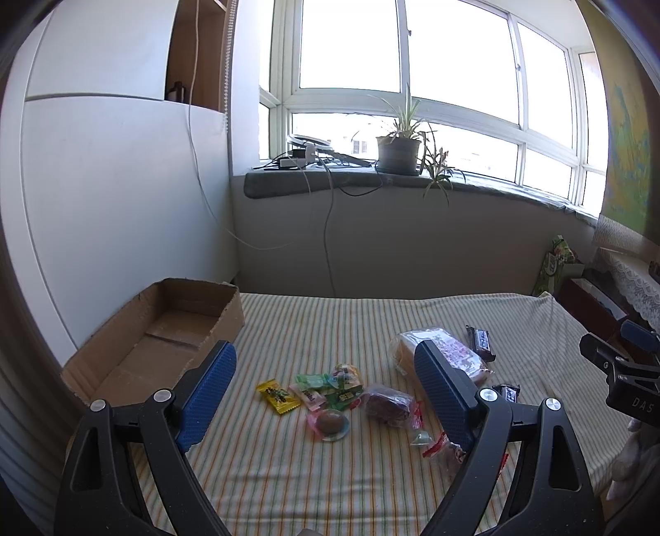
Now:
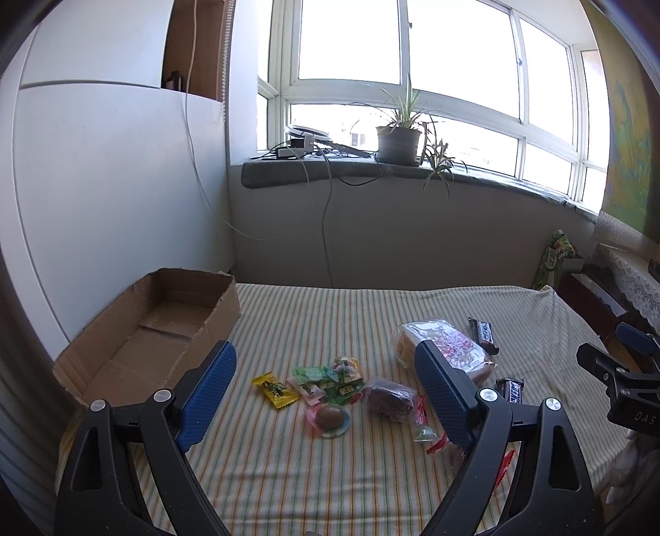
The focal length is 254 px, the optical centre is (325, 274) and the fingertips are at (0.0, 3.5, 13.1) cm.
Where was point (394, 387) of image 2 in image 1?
[391, 394]
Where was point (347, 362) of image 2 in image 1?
[347, 370]
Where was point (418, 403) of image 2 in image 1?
[415, 408]
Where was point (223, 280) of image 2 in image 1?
[227, 290]
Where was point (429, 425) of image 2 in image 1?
[425, 429]
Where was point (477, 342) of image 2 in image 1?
[474, 349]
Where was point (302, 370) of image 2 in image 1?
[304, 377]
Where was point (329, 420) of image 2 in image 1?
[329, 424]
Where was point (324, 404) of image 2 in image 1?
[325, 410]
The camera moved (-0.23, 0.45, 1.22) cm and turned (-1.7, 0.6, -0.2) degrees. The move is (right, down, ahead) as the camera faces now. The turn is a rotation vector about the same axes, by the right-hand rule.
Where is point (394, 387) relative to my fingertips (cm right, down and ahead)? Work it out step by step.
Same point in image 1: (391, 394)
Lens distortion: too large to triangulate
Depth: about 21.4 cm
Right of the camera: about 6.4 cm
Down from the camera: about 10.6 cm
From the fingertips = (right, down, depth) - fingertips = (6.4, 10.6, 21.4) - (0.0, 3.5, 13.1) = (6.4, 7.1, 8.3) cm
If I closed now, would that point be between the fingertips? no
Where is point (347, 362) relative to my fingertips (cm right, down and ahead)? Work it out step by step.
Same point in image 1: (347, 370)
Lens distortion: small
With the camera's turn undone = (347, 370) rotated by (1.7, -0.6, 0.2) degrees = (344, 361)
Disparity in x = 344 - 347 = -3 px, too small to triangulate
Depth: about 27.1 cm
Right of the camera: about 2.5 cm
Down from the camera: about 9.9 cm
From the fingertips = (right, down, depth) - fingertips = (2.5, 9.9, 27.1) - (0.0, 3.5, 13.1) = (2.5, 6.4, 14.0) cm
If I closed now, would that point be between the fingertips? no
